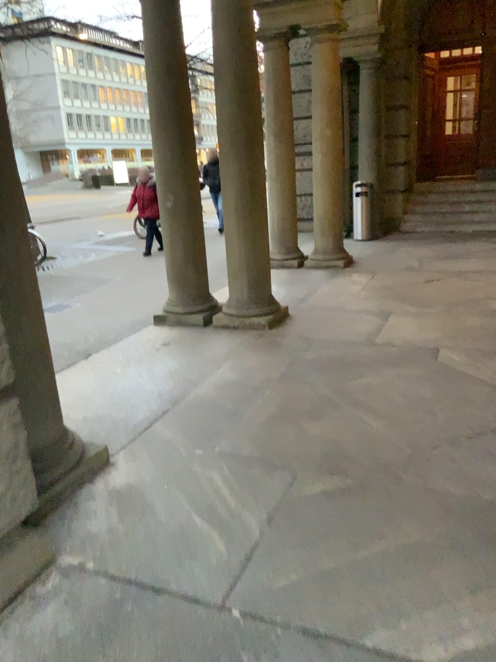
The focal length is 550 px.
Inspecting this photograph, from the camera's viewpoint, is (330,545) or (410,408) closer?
(330,545)

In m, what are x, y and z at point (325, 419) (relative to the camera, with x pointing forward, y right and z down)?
(3.21, 0.46, 0.56)

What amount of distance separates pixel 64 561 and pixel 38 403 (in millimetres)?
757

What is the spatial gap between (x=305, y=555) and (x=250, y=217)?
10.9 ft

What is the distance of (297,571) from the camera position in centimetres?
203

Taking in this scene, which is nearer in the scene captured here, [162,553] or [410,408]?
[162,553]

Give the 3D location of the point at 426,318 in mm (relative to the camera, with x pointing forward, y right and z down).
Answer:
(4895, 1601, -50)

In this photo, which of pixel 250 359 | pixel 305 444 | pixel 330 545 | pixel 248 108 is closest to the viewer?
pixel 330 545

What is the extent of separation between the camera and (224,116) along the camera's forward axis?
4770mm

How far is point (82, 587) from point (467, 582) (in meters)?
1.39

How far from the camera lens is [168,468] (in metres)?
2.79

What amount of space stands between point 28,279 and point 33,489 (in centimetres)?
91

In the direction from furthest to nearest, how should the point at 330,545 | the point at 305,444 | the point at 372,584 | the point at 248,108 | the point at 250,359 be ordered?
the point at 248,108 → the point at 250,359 → the point at 305,444 → the point at 330,545 → the point at 372,584

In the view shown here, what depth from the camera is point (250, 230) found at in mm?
4902

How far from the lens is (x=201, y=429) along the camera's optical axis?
3.19m

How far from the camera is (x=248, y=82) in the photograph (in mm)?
4637

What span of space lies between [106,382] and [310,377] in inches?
58.3

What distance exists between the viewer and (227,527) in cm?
229

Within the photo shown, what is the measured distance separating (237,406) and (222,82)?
2849 millimetres

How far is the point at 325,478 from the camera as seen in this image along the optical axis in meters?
2.60

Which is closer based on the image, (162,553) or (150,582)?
(150,582)

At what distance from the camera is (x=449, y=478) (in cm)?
253

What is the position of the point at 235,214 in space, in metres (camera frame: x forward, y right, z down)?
(4.92, -0.11, -0.98)
